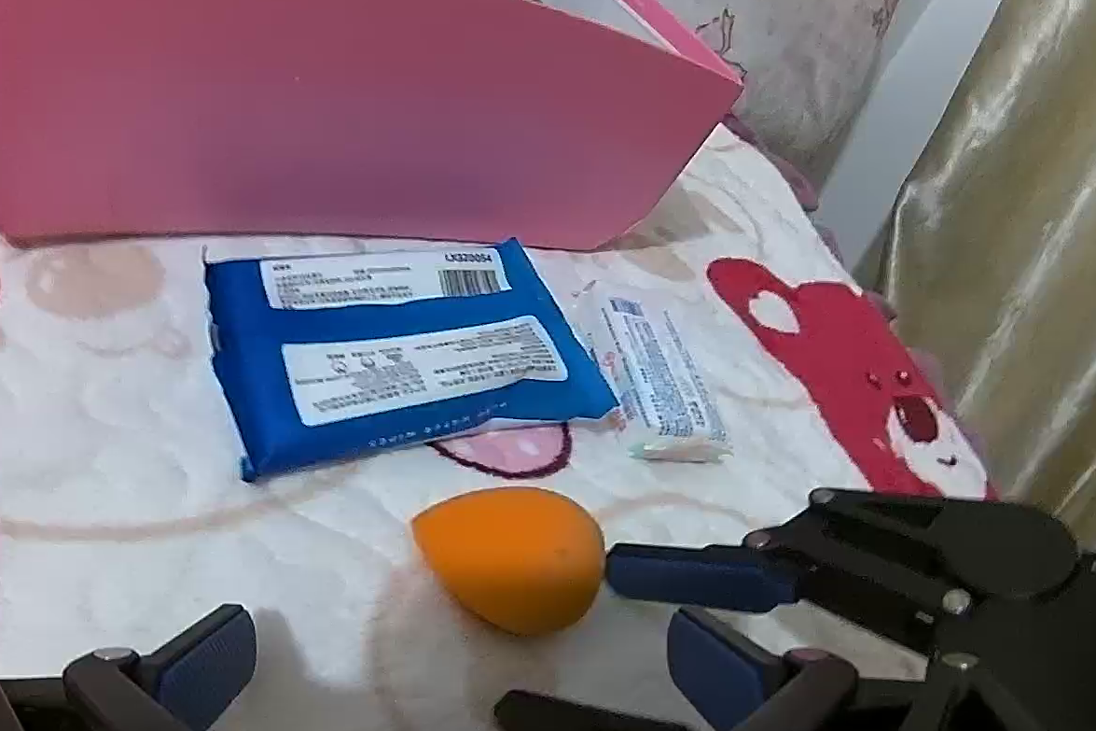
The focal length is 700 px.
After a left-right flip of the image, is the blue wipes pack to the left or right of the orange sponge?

right

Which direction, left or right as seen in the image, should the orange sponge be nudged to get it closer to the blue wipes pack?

left

